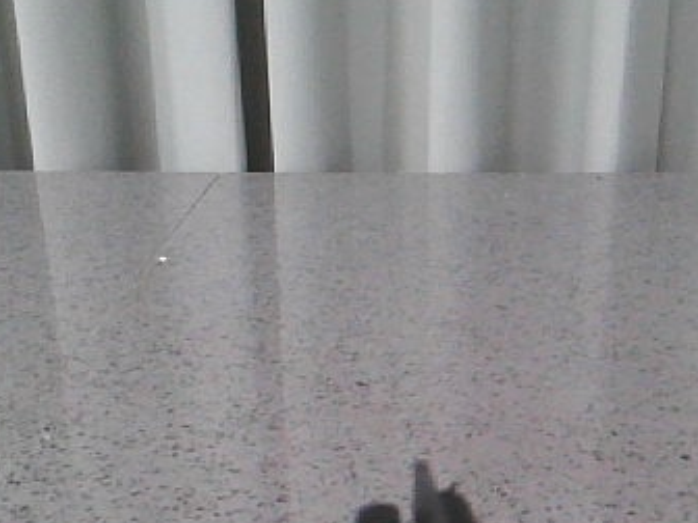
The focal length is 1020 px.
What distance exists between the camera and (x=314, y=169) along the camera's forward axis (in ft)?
2.456

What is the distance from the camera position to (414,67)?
719 millimetres

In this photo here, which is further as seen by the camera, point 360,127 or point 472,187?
point 360,127

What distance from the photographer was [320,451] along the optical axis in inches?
13.86

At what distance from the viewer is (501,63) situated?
2.347 feet

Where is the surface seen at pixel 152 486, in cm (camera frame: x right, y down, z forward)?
(-6.3, 7.3, 33.3)

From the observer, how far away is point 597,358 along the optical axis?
0.420 meters

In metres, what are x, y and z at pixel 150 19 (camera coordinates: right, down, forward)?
(-0.139, -0.170, 0.740)

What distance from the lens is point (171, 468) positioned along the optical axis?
345mm

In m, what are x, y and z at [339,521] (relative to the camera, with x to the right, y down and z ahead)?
(-0.003, 0.079, 0.310)

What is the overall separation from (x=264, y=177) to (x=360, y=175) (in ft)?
0.225

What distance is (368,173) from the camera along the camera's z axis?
74.7 centimetres

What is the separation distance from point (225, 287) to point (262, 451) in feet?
0.567

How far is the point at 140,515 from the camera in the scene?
0.317 m

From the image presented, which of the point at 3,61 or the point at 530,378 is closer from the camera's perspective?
the point at 530,378

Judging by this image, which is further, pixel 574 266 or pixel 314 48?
pixel 314 48

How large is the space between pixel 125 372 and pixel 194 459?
8.3 centimetres

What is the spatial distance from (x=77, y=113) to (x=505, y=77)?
1.015ft

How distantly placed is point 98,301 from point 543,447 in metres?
0.244

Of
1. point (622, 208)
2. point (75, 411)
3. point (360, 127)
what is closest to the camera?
point (75, 411)

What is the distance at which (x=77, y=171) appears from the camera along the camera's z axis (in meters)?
0.771

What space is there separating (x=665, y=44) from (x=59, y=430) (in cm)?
51.3

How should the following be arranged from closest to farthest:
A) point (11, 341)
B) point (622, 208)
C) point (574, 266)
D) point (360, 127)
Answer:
point (11, 341)
point (574, 266)
point (622, 208)
point (360, 127)
